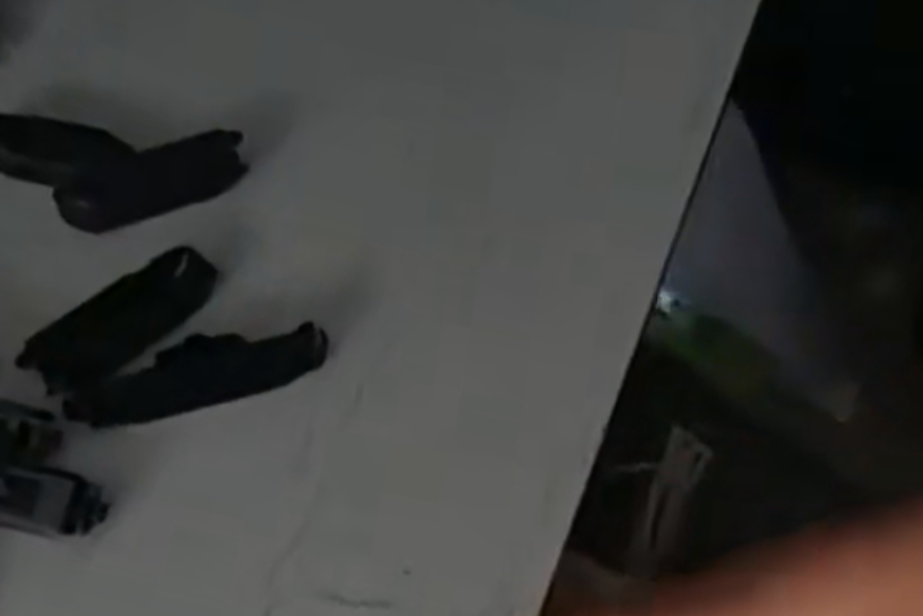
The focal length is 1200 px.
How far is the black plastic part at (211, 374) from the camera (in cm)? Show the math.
Edges: (62, 407), (329, 339)
Actual size ≈ 8.8 cm
Size in pixels = sqrt((329 - 62)^2 + (407 - 339)^2) = 276 px
Distance from the camera = focal length * actual size / size in pixels = 1200 * 8.8 / 276 = 38.3 cm
